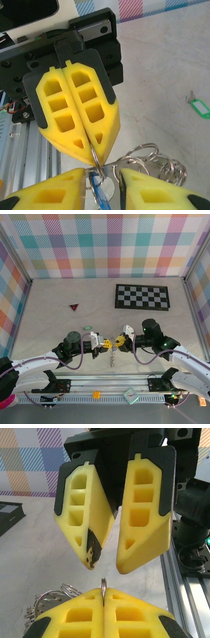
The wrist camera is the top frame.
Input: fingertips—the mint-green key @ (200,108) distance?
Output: 306 mm
